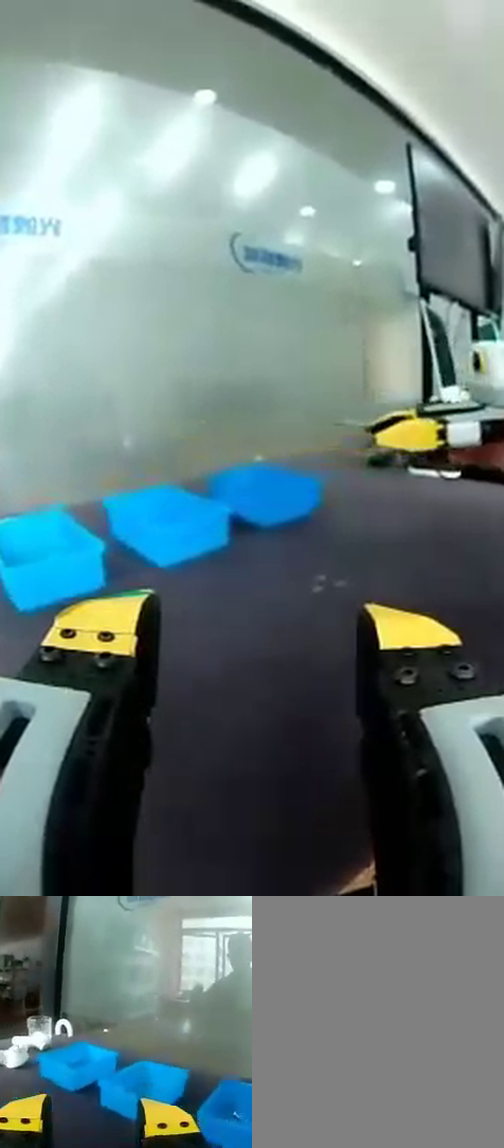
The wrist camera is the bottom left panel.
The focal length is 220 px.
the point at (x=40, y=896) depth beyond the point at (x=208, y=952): 55.9 cm
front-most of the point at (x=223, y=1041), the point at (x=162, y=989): the point at (x=223, y=1041)
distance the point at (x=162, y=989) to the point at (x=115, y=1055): 26.2 cm
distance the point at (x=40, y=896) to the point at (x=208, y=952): 108.6 cm
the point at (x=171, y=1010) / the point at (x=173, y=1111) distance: 58.4 cm
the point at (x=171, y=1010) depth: 66.5 cm
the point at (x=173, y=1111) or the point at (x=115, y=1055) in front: the point at (x=173, y=1111)
